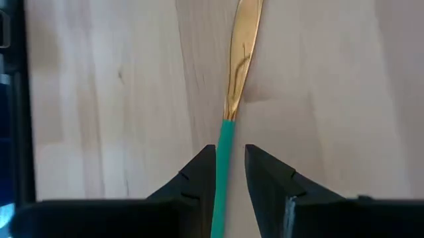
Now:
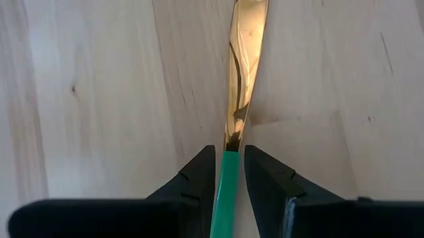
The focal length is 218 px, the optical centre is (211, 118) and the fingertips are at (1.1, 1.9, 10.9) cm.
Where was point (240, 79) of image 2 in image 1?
[237, 68]
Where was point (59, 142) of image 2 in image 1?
[110, 123]
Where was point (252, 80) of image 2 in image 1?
[246, 69]
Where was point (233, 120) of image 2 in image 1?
[231, 102]
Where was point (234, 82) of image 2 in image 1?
[234, 71]
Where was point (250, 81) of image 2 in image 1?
[244, 70]
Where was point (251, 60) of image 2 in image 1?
[246, 54]
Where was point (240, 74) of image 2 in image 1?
[237, 64]
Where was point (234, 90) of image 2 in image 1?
[233, 76]
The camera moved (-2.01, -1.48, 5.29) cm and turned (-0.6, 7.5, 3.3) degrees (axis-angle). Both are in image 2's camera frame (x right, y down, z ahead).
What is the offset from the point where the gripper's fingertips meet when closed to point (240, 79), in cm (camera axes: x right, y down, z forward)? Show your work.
In image 1: (237, 68)
Lens distortion: small
With the camera's turn undone = (237, 68) rotated by (0.6, -7.5, -3.3) degrees = (205, 65)
Shift in x = 205 - 240 = -35 px
Pixels from centre = 205 - 211 = -6 px
Depth = (focal length * move right - pixels from centre * move ahead) / shift = (218 * (-2.01) - (-6) * 5.29) / (-35) = (-438.18 - (-31.74)) / (-35) = -406.44 / (-35) = 11.6 cm
Right of the camera = (x - centre x) * depth / focal length = (240 - 211) * 11.6 / 218 = 1.5 cm
Down from the camera = (y - centre y) * depth / focal length = (79 - 118) * 11.6 / 218 = -2.1 cm
From the fingertips = (right, down, depth) - fingertips = (1.5, -2.1, 11.6) - (1.1, 1.9, 10.9) = (0.4, -4.0, 0.7) cm
If I closed now, would that point be between the fingertips? no
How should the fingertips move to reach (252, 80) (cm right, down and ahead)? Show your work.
In image 1: (246, 69)
Lens distortion: small
With the camera's turn undone = (246, 69) rotated by (0.6, -7.5, -3.3) degrees = (214, 66)
Shift in x = 214 - 252 = -38 px
Pixels from centre = 214 - 211 = 3 px
Depth = (focal length * move right - pixels from centre * move ahead) / shift = (218 * (-2.01) - 3 * 5.29) / (-38) = (-438.18 - 15.87) / (-38) = -454.05 / (-38) = 11.9 cm
Right of the camera = (x - centre x) * depth / focal length = (252 - 211) * 11.9 / 218 = 2.2 cm
Down from the camera = (y - centre y) * depth / focal length = (80 - 118) * 11.9 / 218 = -2.1 cm
From the fingertips = (right, down, depth) - fingertips = (2.2, -2.1, 11.9) - (1.1, 1.9, 10.9) = (1.1, -4.0, 1.0) cm
If I closed now, would that point be between the fingertips? no
